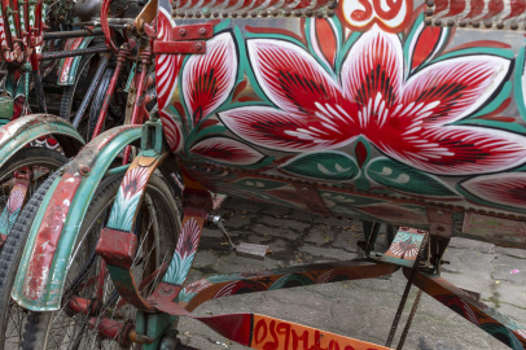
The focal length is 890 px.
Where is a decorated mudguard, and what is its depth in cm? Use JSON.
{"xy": [65, 221], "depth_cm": 197.9}
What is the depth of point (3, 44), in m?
2.890
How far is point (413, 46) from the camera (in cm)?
177.7
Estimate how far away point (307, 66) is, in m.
1.861
